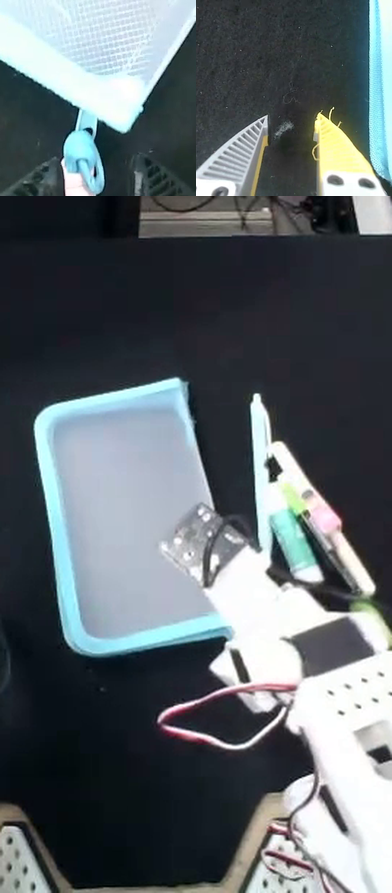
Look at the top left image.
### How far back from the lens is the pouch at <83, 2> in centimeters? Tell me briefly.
Measured from the camera, the pouch at <83, 2> is 14.5cm away.

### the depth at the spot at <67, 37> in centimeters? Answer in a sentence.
The distance from the camera to the spot at <67, 37> is 14.6cm.

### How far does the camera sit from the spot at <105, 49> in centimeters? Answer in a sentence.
The distance between the camera and the spot at <105, 49> comes out to 14.7cm.

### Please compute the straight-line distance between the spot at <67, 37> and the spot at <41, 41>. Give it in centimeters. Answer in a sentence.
From the spot at <67, 37> to the spot at <41, 41> it is 1.0cm.

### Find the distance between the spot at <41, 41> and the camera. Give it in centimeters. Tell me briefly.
The spot at <41, 41> appears at a camera distance of 14.5cm.

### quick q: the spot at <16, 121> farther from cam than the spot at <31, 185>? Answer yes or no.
yes

